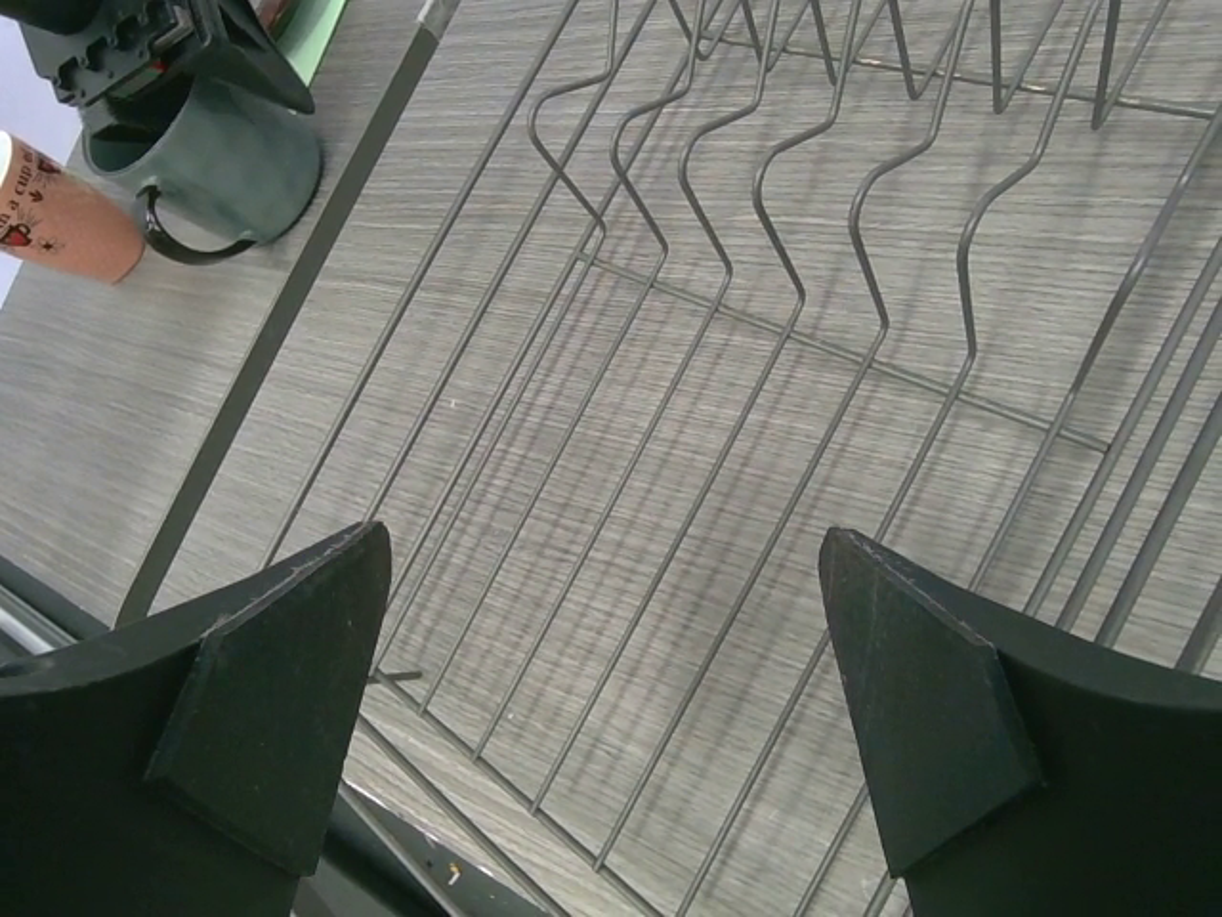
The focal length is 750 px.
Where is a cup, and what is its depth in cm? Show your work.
Pixel: (62, 224)
Edges: (30, 261), (80, 179)
Apparent span = sqrt((80 - 30)**2 + (261 - 179)**2) = 96 px
Real span ~ 5.9 cm
Depth = focal length * real span / apparent span = 750 * 5.9 / 96 = 46.1 cm
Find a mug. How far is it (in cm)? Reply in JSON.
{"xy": [235, 161], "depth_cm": 39.0}
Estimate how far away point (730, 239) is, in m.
0.309
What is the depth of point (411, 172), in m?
0.405
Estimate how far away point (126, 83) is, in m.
0.326
